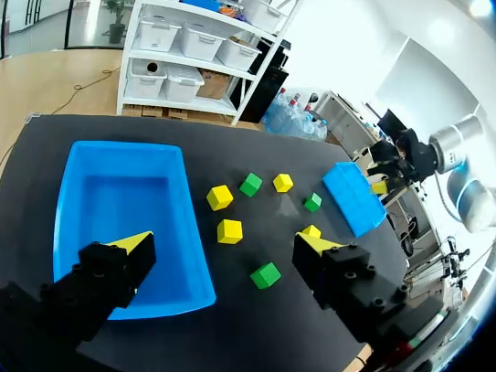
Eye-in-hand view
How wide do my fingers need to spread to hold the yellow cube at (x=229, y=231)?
approximately 0.037 m

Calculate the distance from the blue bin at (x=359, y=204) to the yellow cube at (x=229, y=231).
approximately 0.390 m

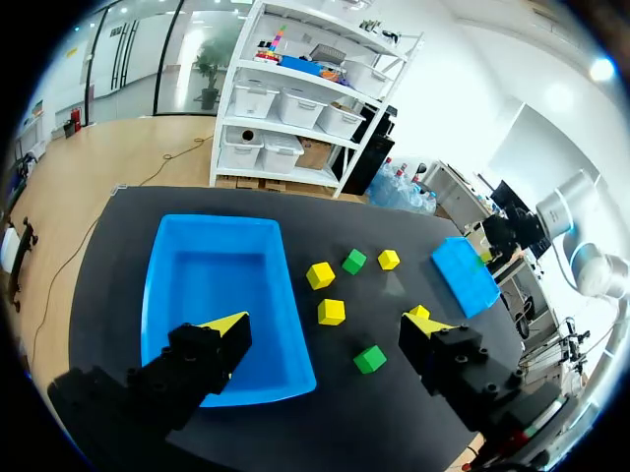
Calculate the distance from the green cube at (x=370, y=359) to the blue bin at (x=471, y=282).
approximately 0.360 m

